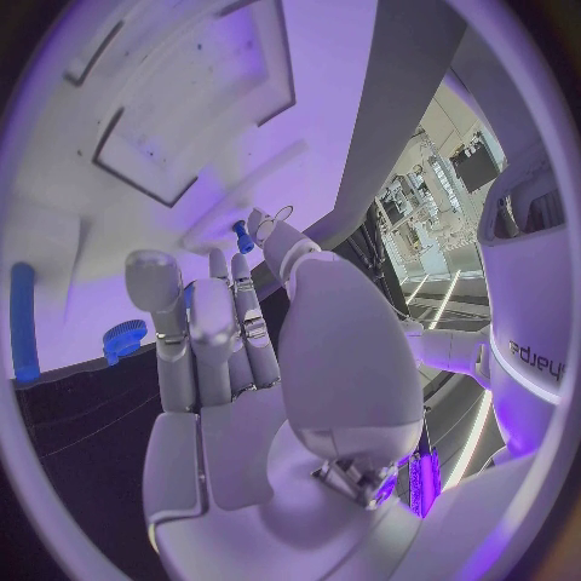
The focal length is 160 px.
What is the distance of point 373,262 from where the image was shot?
64.6 centimetres

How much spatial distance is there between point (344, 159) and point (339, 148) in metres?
0.02

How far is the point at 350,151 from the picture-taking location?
5.36 inches

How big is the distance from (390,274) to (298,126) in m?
1.51

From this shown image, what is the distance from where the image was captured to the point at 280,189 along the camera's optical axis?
0.13 metres

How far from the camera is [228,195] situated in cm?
10.1

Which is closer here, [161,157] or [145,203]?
[161,157]

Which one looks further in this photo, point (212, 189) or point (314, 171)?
point (314, 171)

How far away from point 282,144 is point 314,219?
0.528 ft

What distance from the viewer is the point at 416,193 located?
2333 mm

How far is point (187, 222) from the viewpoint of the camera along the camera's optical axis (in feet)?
0.32

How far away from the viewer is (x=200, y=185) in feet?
0.27

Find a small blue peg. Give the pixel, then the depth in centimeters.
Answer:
(242,237), 12.5 centimeters

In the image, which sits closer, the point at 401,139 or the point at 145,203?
the point at 145,203

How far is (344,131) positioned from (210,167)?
10.9cm

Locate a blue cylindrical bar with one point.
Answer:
(22,320)

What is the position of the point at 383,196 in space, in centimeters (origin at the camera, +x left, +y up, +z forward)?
(-207.9, 157.1, 286.8)

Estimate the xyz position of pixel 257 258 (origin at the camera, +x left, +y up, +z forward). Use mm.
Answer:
(40, 37, 237)

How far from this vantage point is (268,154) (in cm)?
9.0
